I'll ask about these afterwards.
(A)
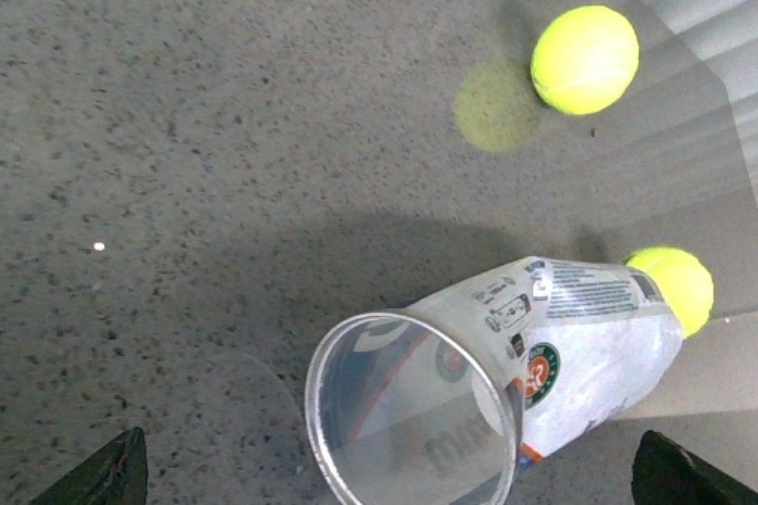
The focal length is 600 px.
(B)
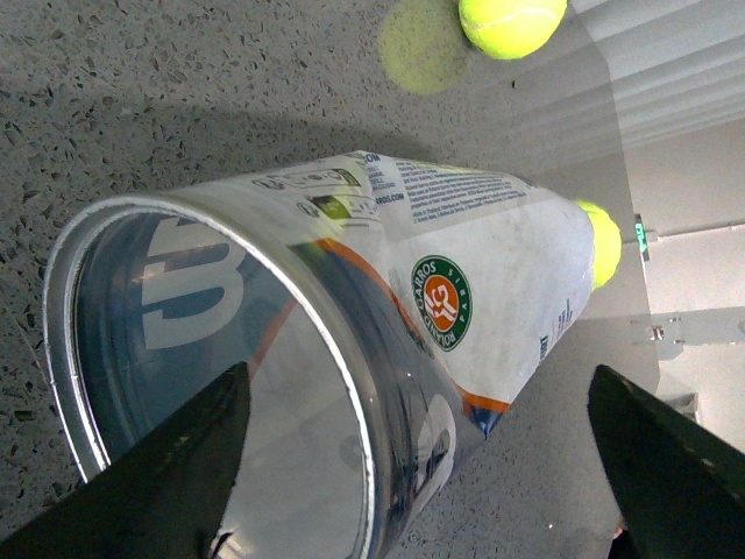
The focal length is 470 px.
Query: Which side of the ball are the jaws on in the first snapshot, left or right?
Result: left
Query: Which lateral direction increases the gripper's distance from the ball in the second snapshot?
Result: left
